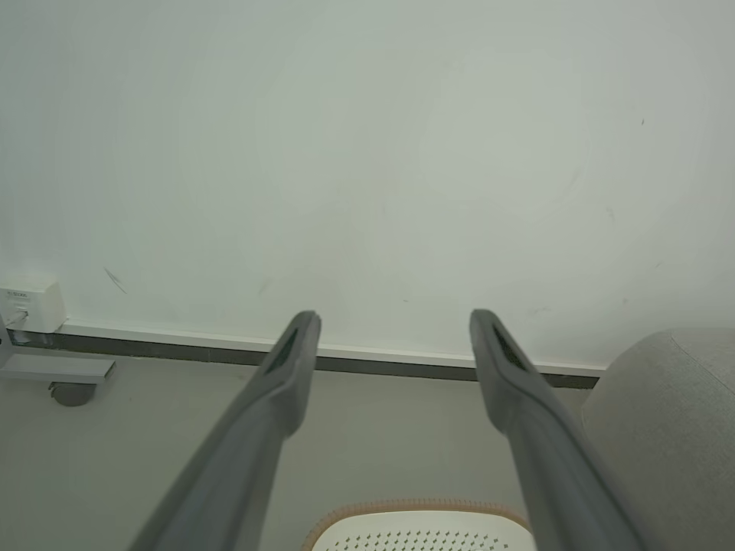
Is the spot at pixel x=598, y=324 farther from the camera than the spot at pixel x=733, y=347, or is it the other way around?
Answer:
spot at pixel x=598, y=324
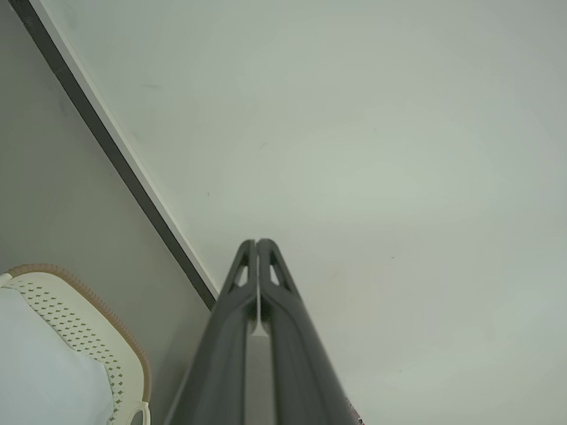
Is the spot at pixel x=482, y=144 farther from the camera than the spot at pixel x=538, y=389, or is it the other way around?
Answer:
spot at pixel x=538, y=389
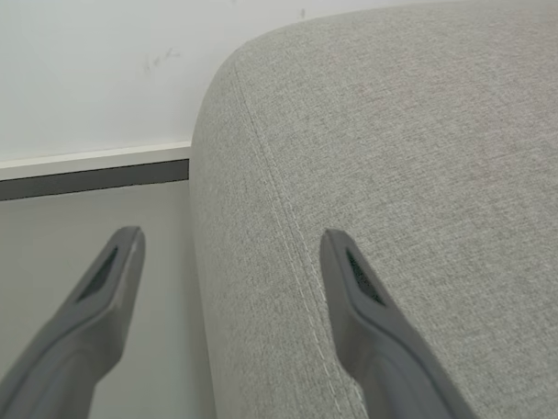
Is the spot at pixel x=368, y=99 farther from the camera than the spot at pixel x=229, y=47, or is it the other way around?
Answer:
spot at pixel x=229, y=47
